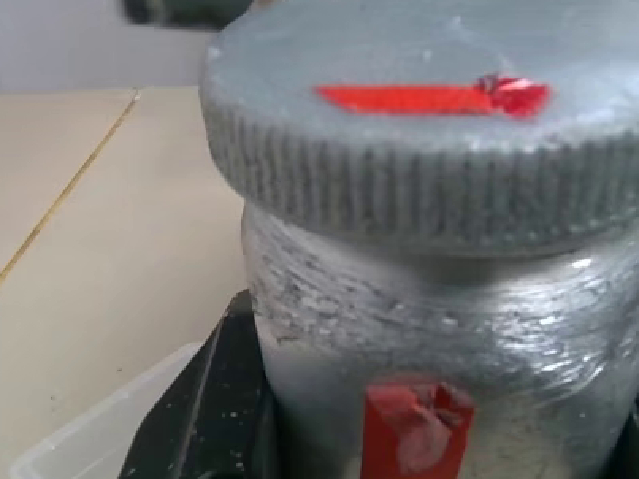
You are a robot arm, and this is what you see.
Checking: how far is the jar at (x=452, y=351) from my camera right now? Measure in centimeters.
5.4
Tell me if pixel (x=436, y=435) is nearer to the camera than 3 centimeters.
no
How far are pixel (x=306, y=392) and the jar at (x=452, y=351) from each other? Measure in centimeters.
1.6
